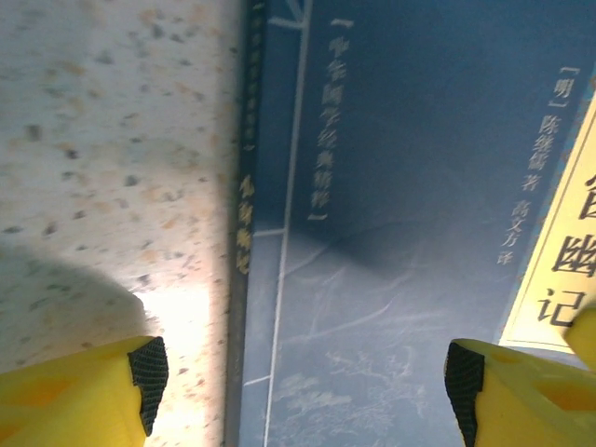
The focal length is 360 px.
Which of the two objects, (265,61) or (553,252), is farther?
(553,252)

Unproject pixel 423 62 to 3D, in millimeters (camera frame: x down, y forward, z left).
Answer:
(-39, 87, -30)

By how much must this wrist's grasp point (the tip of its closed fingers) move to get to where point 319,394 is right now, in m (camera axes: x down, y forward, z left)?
(0.023, 0.026, -0.006)

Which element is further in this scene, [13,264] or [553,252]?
[553,252]

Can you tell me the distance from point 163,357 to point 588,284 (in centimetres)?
13.2

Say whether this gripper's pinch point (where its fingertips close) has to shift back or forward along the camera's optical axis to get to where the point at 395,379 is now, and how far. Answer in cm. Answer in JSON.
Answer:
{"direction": "forward", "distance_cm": 3.0}

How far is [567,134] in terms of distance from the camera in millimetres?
99

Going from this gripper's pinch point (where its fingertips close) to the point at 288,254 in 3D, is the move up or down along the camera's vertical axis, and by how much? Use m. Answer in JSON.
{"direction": "up", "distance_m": 0.026}

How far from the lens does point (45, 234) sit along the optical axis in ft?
0.25

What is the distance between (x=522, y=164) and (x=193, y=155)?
89 millimetres

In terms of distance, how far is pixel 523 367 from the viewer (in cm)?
7.2

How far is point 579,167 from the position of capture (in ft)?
0.34

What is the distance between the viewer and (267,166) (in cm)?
8.9

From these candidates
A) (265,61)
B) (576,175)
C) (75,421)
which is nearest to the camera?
(75,421)

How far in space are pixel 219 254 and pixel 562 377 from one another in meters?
0.08

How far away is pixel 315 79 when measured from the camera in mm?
84

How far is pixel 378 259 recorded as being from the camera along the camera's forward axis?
0.10 m

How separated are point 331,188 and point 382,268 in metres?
0.03

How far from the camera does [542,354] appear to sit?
0.13 meters

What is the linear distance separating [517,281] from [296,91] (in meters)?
0.09

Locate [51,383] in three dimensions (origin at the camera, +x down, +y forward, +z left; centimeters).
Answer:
(3.2, 7.1, 4.9)

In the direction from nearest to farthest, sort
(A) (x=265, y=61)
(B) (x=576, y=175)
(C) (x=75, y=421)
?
1. (C) (x=75, y=421)
2. (A) (x=265, y=61)
3. (B) (x=576, y=175)

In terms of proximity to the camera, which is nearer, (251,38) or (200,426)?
(251,38)

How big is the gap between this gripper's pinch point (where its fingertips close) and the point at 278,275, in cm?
2.2

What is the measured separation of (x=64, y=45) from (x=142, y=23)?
1.5cm

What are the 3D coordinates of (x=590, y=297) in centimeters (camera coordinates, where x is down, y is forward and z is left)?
(2.5, 11.8, -9.7)

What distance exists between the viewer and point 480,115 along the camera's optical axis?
0.09m
